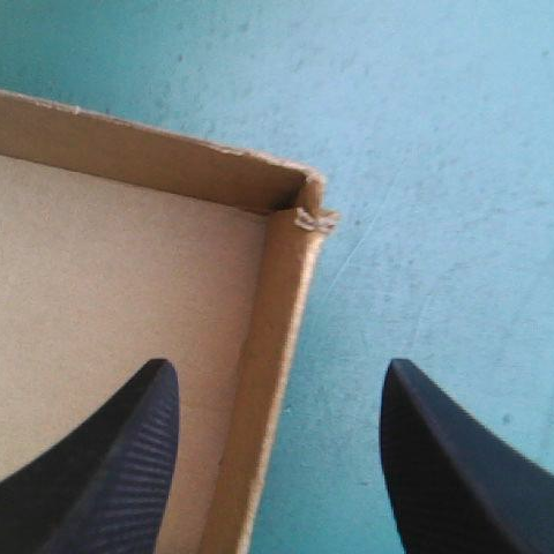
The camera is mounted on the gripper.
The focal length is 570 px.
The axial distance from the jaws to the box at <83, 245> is 5.6 inches.
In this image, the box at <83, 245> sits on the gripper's left.
